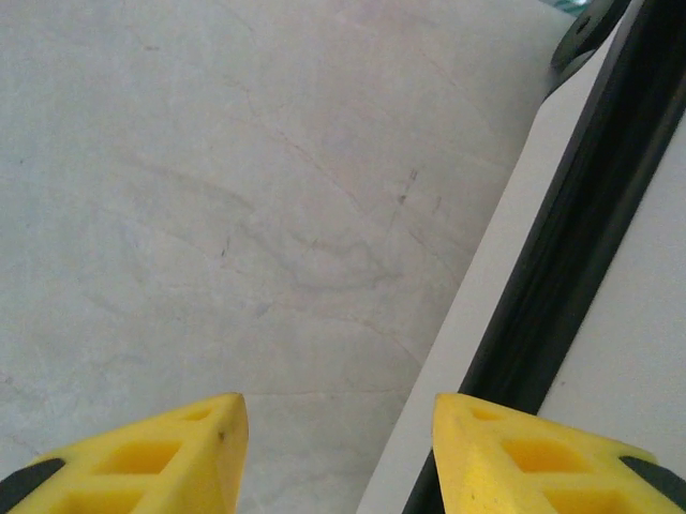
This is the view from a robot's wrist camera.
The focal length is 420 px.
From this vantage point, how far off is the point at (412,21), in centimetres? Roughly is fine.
approximately 29 centimetres
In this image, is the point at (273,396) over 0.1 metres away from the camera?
yes
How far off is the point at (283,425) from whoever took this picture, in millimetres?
approximately 234 millimetres
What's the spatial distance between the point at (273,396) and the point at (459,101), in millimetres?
approximately 226 millimetres
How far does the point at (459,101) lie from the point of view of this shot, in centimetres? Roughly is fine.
approximately 29 centimetres
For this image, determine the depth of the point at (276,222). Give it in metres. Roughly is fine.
approximately 0.25 metres
